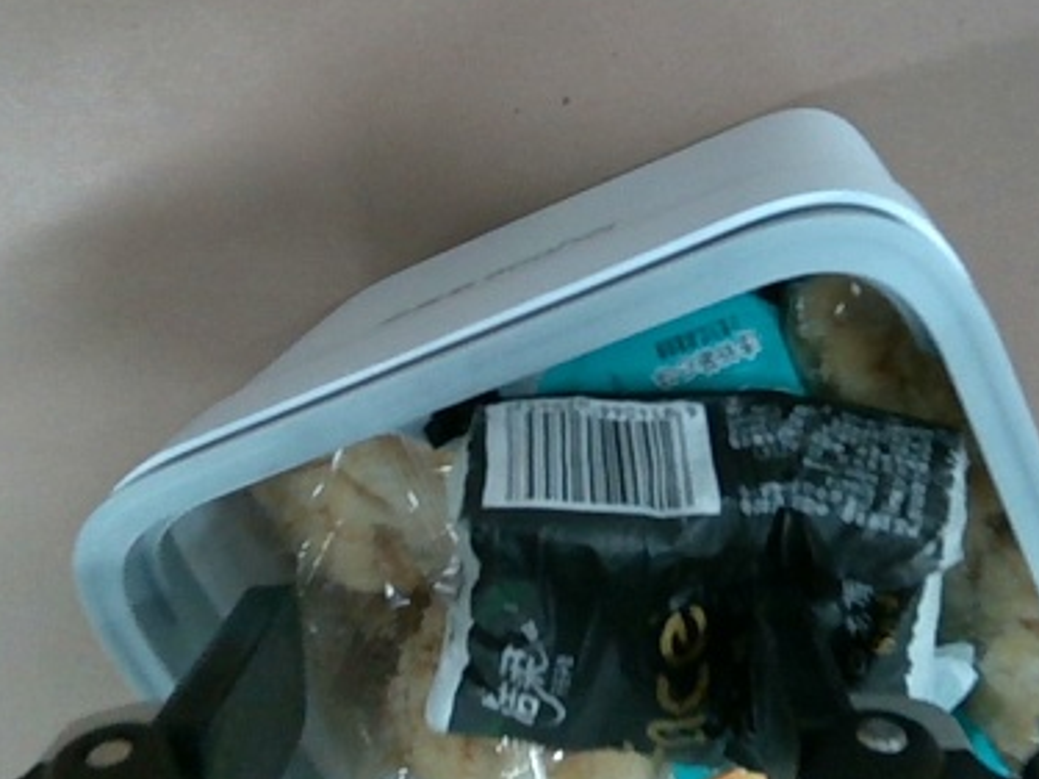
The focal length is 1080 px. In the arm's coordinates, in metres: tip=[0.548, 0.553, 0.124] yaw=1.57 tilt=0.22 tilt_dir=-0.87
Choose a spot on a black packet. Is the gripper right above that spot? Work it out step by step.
Black packet: at (630, 528)
Spot straight below the gripper: (526, 624)
Error right in the picture ≈ 0.017 m
Error up in the picture ≈ 0.019 m
Picture right, in the arm's axes = (cos(yaw), sin(yaw)) = (cos(1.57), sin(1.57)) = (0.001, 1.000)
Picture up, in the arm's axes = (-sin(yaw), cos(yaw)) = (-1.000, 0.001)
Move = error right · picture right + error up · picture up = 0.017 · (0.001, 1.000) + 0.019 · (-1.000, 0.001) = (-0.019, 0.017) m
New position = tip + move = (0.548, 0.553) + (-0.019, 0.017) = (0.529, 0.570) m
Distance to move = √((-0.019)² + 0.017²) = 0.025 m
Lined up (within 0.02 m)? 0.025 ≥ 0.02, so no
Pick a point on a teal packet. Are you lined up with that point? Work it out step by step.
Teal packet: at (730, 347)
Spot straight below the gripper: (526, 624)
Error right in the picture ≈ 0.029 m
Error up in the picture ≈ 0.039 m
Picture right, in the arm's axes = (cos(yaw), sin(yaw)) = (cos(1.57), sin(1.57)) = (0.001, 1.000)
Picture up, in the arm's axes = (-sin(yaw), cos(yaw)) = (-1.000, 0.001)
Move = error right · picture right + error up · picture up = 0.029 · (0.001, 1.000) + 0.039 · (-1.000, 0.001) = (-0.039, 0.029) m
New position = tip + move = (0.548, 0.553) + (-0.039, 0.029) = (0.509, 0.582) m
Distance to move = √((-0.039)² + 0.029²) = 0.049 m
Lined up (within 0.02 m)? 0.049 ≥ 0.02, so no
